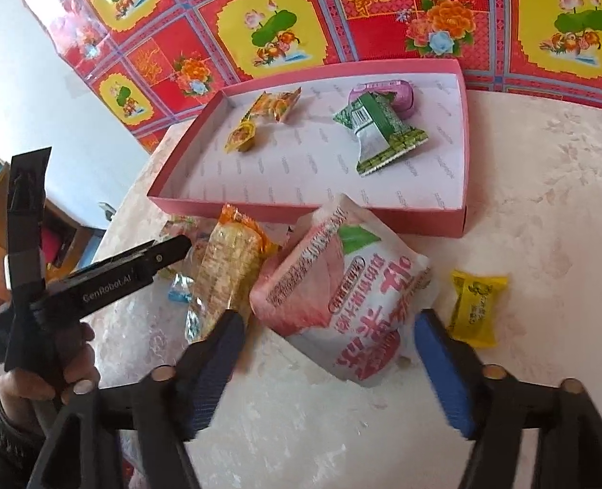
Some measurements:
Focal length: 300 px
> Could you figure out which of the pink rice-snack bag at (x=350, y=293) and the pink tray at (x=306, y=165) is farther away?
pink tray
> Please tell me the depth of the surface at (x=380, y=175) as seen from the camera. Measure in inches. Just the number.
8.1
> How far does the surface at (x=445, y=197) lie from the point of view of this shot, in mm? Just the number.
178
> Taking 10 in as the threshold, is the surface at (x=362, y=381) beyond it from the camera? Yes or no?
no
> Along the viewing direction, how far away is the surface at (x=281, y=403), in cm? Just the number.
15.7
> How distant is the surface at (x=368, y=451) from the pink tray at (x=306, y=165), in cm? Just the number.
21.2
